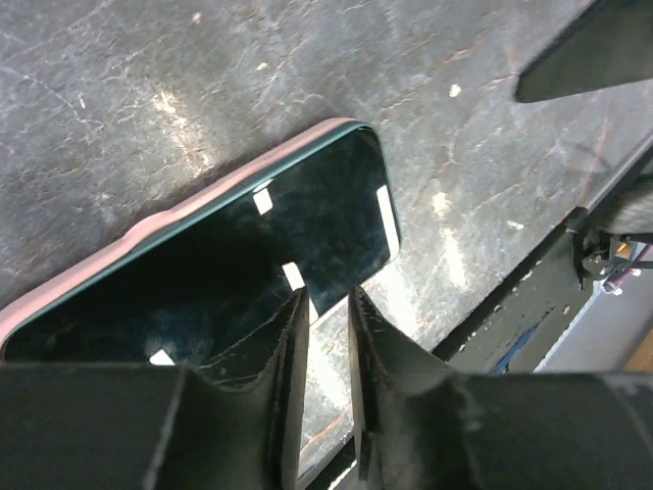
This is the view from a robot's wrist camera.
<question>Is the soft pink silicone phone case at pixel <28, 305> found on the right side of the jaws from the camera's view? (yes/no)</question>
<answer>no</answer>
